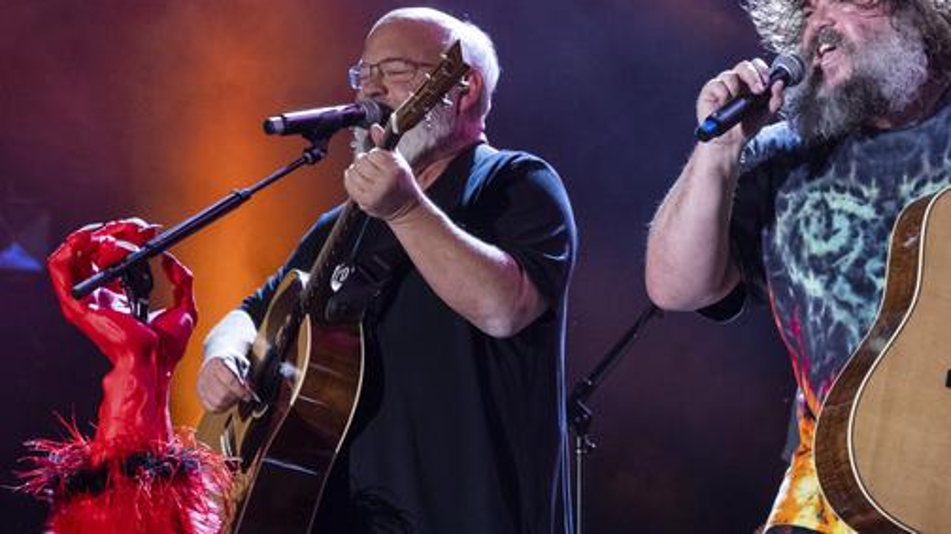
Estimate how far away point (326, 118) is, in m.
6.711
